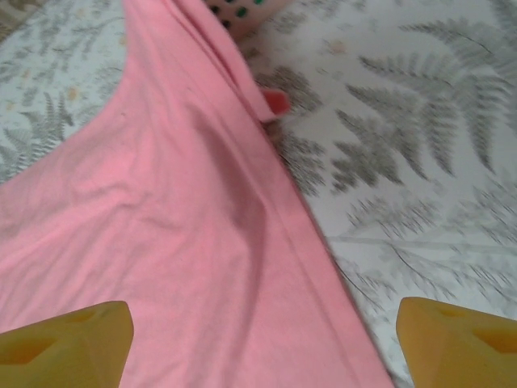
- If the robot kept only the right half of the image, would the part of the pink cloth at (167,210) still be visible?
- no
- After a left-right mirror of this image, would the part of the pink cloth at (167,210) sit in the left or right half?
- right
